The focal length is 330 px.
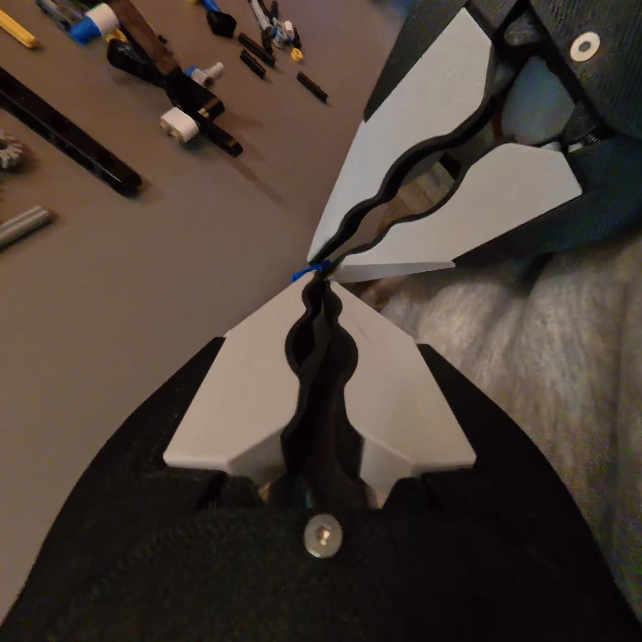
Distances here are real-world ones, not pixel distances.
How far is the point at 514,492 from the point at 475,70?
0.363 feet

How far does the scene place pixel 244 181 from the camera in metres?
0.16

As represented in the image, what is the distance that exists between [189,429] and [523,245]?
10.8 cm

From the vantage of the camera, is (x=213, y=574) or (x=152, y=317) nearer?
(x=213, y=574)

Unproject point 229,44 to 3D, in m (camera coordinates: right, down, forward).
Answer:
(-0.053, -0.161, 0.188)

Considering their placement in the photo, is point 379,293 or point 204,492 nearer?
point 204,492

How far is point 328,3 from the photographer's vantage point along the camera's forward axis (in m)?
0.28

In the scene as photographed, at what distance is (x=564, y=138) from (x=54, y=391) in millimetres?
163

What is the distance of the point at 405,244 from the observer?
0.12 metres

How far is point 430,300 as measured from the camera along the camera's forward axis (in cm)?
14.0

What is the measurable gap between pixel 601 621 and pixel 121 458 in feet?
0.27

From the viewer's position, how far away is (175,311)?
0.412ft

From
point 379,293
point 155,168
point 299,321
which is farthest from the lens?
point 379,293

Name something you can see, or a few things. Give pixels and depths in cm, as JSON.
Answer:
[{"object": "grey bench", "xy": [106, 343], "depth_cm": 11.0}]

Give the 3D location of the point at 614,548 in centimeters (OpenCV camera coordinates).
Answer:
(6.5, 5.0, 7.3)

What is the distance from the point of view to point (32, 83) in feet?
0.39

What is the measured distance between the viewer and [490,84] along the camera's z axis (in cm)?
9.4

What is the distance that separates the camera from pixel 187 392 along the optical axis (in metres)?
0.08
